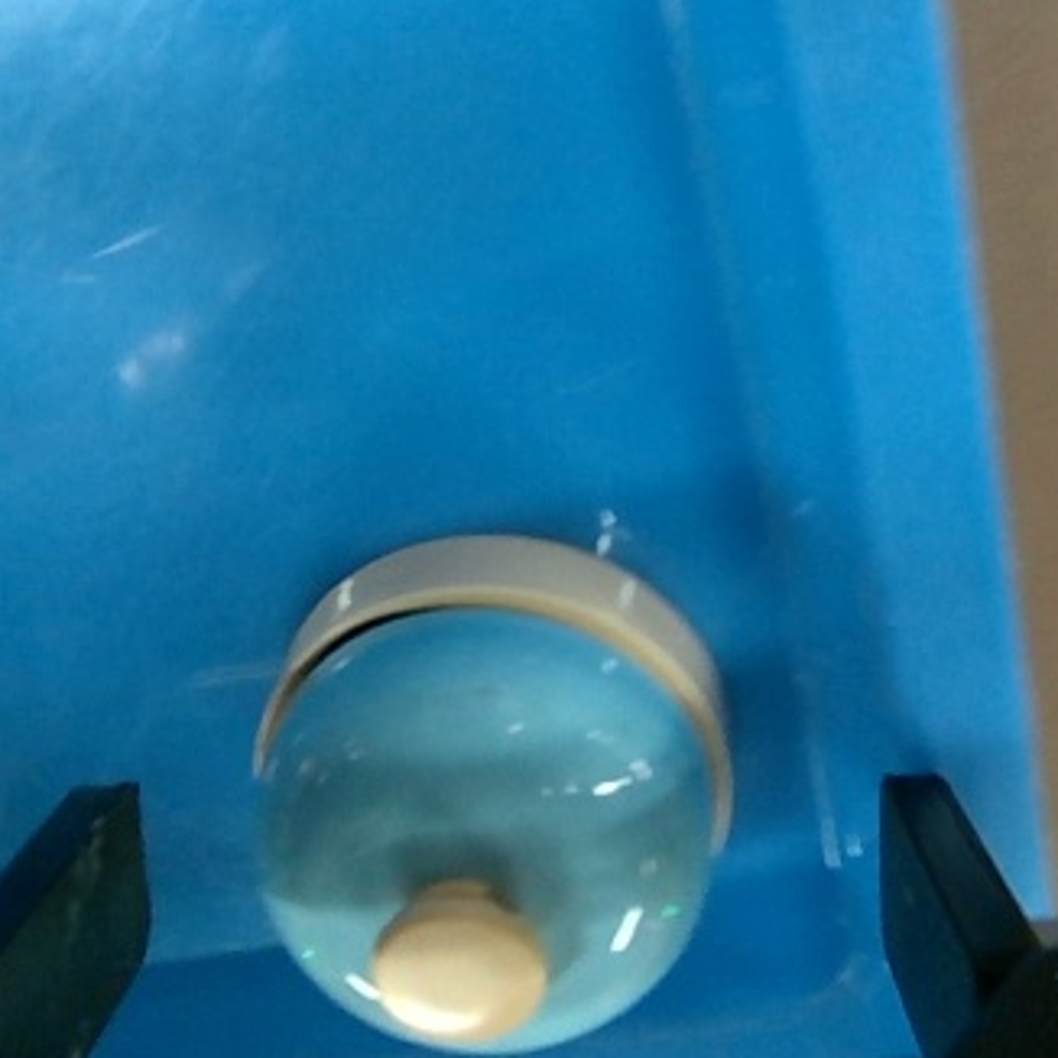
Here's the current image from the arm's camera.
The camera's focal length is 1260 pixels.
In the real world, how wide is the blue bell located at (491, 812) (inches)? Round it. Tell me briefly.
Looks like 2 inches.
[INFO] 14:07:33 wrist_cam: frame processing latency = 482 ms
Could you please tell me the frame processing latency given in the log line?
The frame processing latency is 482 ms.
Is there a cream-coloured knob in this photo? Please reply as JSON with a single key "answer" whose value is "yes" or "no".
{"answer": "yes"}
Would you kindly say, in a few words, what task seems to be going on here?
Reaching for a shiny domed object
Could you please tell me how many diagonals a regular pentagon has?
A regular pentagon has five diagonals.
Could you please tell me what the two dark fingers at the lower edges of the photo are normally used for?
They are normally used for gripping and holding objects.
